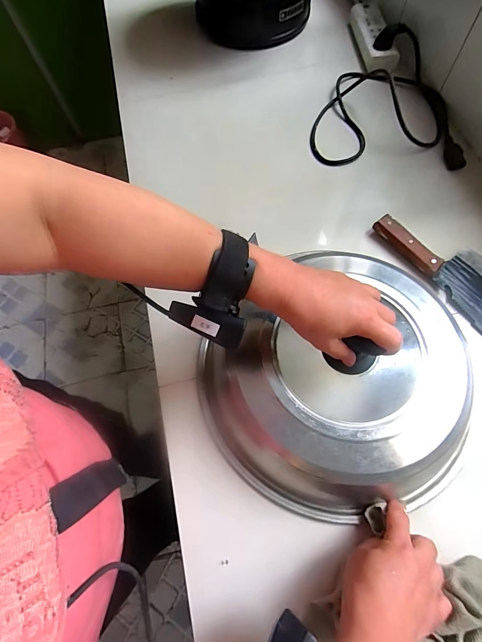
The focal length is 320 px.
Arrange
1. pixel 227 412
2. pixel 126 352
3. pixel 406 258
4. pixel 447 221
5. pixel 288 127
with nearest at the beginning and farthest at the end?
pixel 227 412
pixel 406 258
pixel 447 221
pixel 288 127
pixel 126 352

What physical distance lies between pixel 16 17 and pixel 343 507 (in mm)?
1872

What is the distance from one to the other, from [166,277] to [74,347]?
118.9 cm

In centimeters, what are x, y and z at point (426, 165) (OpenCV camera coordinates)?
(31.7, -26.6, 55.2)

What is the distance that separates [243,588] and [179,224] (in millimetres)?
374

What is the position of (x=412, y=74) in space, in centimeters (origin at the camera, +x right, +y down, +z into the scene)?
(35.4, -51.1, 66.8)

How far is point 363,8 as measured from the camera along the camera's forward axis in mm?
725

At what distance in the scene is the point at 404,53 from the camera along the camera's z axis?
25.97 inches

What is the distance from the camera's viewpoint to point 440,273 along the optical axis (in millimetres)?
461

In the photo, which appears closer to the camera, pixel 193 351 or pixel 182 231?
pixel 182 231

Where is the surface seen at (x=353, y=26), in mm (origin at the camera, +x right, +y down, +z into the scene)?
(251, -658, 720)

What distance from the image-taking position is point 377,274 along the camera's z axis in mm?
400

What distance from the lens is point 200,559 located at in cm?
35.9

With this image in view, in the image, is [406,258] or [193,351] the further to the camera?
[406,258]

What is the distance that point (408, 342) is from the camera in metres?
0.380

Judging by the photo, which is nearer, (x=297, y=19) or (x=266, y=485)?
(x=266, y=485)

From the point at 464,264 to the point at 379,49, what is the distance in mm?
514

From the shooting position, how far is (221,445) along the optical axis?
40.9 centimetres

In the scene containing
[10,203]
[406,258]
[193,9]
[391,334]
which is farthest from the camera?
[193,9]

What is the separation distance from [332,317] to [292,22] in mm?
811

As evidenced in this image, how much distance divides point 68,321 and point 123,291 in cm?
24.8

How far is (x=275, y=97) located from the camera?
706 mm

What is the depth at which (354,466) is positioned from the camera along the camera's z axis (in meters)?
0.319
